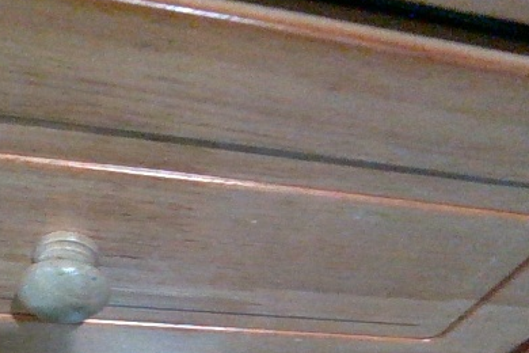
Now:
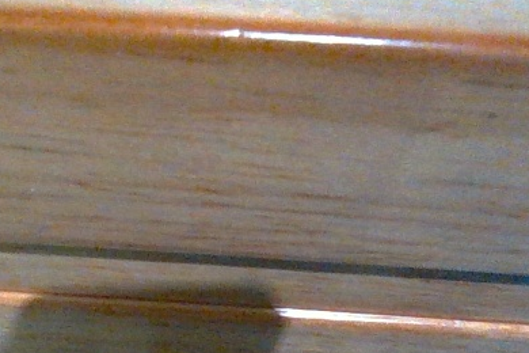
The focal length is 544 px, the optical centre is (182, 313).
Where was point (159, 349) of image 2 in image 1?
moved
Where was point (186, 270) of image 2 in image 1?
moved
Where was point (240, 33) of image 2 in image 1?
out of view
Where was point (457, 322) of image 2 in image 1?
moved
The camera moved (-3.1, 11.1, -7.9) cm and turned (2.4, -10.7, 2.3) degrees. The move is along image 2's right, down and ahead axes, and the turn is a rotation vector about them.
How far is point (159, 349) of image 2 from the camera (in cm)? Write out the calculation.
In image 1: it moved, so can't triangulate
Estimated depth ≈ 8.8 cm
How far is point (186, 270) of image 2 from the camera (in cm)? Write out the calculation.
In image 1: it moved, so can't triangulate
Estimated depth ≈ 7.3 cm
